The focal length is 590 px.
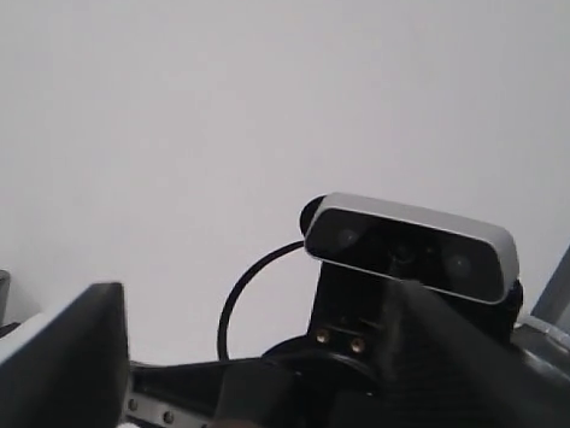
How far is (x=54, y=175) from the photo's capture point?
783 millimetres

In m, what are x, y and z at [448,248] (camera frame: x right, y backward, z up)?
(0.051, -0.192, -0.011)

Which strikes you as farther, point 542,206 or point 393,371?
point 542,206

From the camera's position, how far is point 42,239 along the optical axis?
79.5 cm

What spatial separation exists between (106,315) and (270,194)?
636 mm

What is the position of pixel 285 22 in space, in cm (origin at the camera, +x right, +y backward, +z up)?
(0.0, -71.9, 23.6)

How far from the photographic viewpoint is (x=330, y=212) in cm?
20.3

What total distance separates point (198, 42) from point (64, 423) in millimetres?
699

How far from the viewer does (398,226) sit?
7.75 inches

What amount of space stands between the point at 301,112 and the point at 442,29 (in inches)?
7.45

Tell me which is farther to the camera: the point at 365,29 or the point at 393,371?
the point at 365,29

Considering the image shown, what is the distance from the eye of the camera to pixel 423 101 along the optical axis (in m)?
0.704

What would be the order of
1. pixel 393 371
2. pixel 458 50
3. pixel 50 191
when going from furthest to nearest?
pixel 50 191 → pixel 458 50 → pixel 393 371

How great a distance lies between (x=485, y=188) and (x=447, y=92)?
4.69 inches

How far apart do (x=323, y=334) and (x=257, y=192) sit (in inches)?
20.71

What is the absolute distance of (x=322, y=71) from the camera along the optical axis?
0.719m

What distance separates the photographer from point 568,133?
0.684 meters

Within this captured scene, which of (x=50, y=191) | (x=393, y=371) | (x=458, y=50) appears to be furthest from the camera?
(x=50, y=191)

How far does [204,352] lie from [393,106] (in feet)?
1.260

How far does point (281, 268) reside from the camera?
2.439 ft

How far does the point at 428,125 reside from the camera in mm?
706

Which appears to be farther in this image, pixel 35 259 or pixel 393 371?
pixel 35 259

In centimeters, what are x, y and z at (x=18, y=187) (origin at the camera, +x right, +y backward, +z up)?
(-36.3, -79.4, 3.6)
